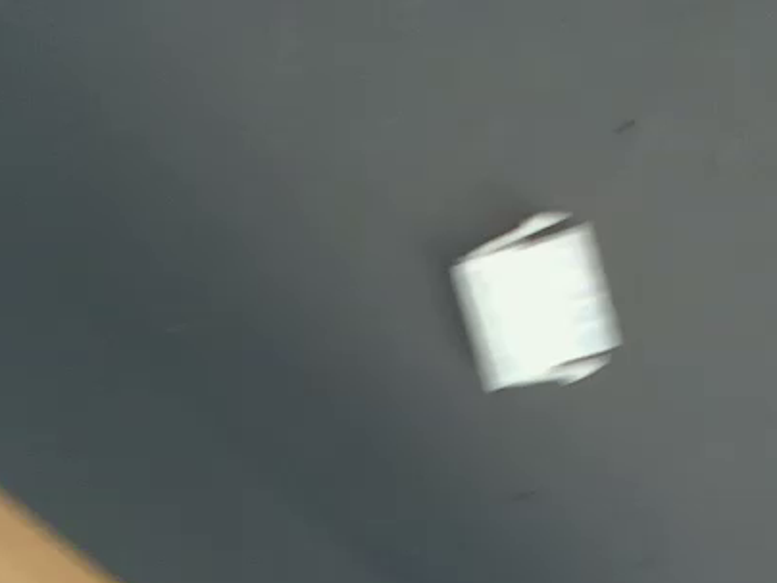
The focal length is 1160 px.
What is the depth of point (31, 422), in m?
0.23
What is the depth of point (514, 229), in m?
0.22
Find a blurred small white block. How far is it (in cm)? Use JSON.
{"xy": [533, 304], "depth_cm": 22.0}
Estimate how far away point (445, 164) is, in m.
0.22
